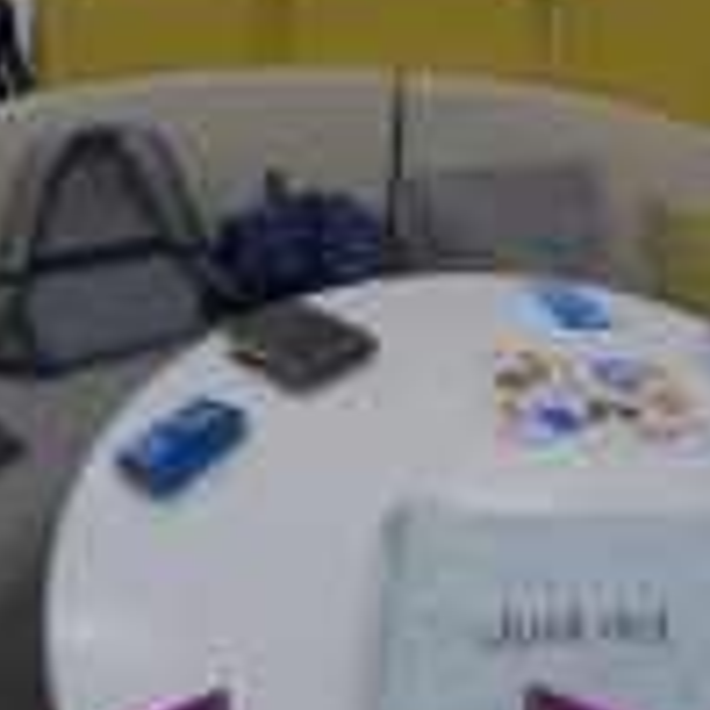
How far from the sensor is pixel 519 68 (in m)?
1.359

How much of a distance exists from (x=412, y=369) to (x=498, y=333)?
0.427 ft

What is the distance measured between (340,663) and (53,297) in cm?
93.9

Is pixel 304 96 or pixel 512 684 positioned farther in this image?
pixel 304 96

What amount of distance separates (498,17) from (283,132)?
0.577m

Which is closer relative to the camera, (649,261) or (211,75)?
(211,75)

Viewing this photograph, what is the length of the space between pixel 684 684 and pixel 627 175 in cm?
124.2

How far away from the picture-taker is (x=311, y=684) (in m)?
0.291

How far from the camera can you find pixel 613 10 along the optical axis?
1.294 m

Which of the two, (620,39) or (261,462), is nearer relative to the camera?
(261,462)

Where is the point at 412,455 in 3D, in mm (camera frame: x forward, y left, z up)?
(468, -43, -75)

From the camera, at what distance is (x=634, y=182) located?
1.277m

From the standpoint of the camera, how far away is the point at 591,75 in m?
1.381

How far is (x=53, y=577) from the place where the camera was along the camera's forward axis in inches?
13.53

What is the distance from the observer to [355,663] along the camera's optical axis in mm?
303

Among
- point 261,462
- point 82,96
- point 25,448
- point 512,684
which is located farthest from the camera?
point 82,96

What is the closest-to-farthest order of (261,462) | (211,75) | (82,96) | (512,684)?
(512,684) < (261,462) < (82,96) < (211,75)

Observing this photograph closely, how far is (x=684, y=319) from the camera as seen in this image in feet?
2.422

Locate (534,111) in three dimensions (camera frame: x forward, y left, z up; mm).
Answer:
(1287, -385, 557)

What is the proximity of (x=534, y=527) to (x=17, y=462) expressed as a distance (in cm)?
74.3

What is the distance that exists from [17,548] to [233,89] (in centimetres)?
96.7

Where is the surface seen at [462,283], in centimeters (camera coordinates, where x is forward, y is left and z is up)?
(77.4, -13.2, 9.2)

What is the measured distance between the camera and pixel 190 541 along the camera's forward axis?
37.9cm
